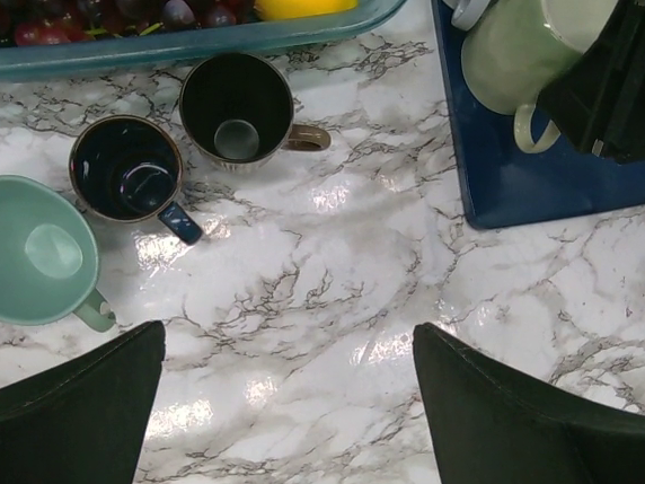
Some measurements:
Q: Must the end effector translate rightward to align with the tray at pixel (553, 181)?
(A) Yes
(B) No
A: (A)
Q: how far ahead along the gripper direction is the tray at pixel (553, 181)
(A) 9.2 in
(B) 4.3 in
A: (A)
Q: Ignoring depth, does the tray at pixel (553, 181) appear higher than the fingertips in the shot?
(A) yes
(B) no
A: (A)
